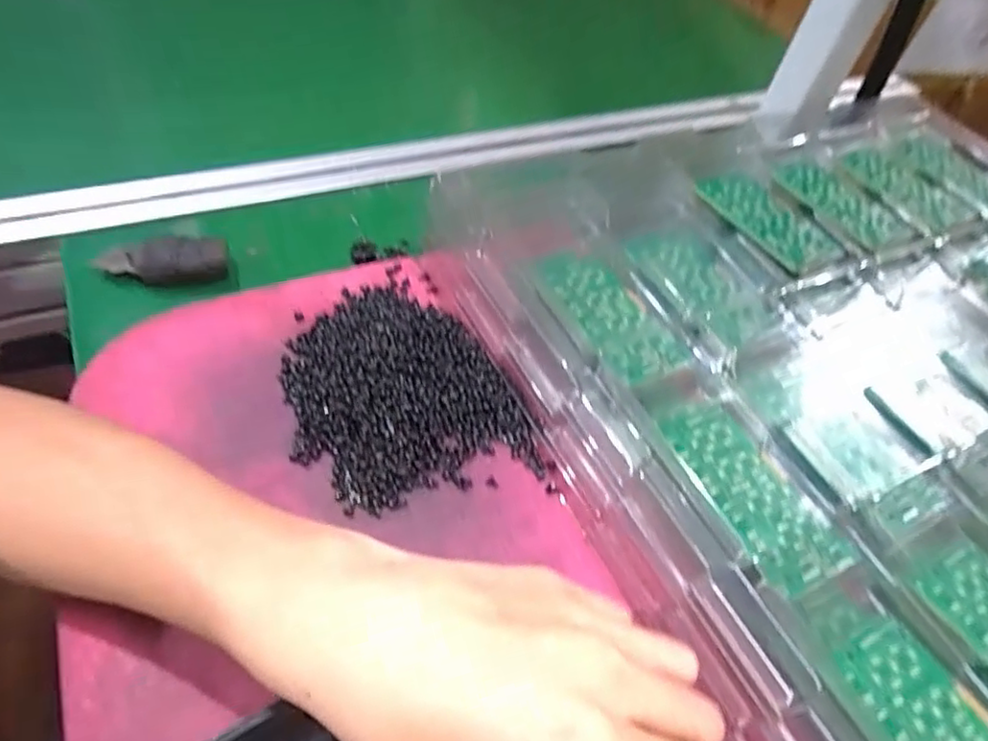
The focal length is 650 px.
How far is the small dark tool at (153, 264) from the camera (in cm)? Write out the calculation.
Edges: (93, 260), (230, 260)
True size parallel to the image plane ≈ 8.1 cm
Size in pixels = 230 − 93 = 137 px
Depth = focal length × true size / size in pixels = 650 × 8.1 / 137 = 38.4 cm
